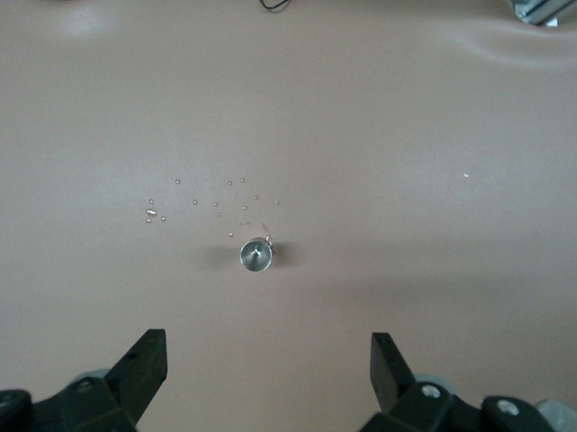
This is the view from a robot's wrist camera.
- Say how far the metal jigger at pixel (x=256, y=255) is from the surface at (x=55, y=235).
A) 73.4 cm
B) 38.7 cm
C) 20.4 cm
D) 139.0 cm
- B
- Say how far the surface at (x=369, y=158) is from the surface at (x=403, y=407).
A) 82.6 cm
B) 58.6 cm
- B
- Say how far the surface at (x=95, y=42) is from the surface at (x=79, y=236).
A) 35.0 cm
B) 72.7 cm
- A
- Say how far the surface at (x=557, y=47) is from the surface at (x=359, y=66).
A) 134.2 cm
B) 38.0 cm
C) 71.4 cm
- B
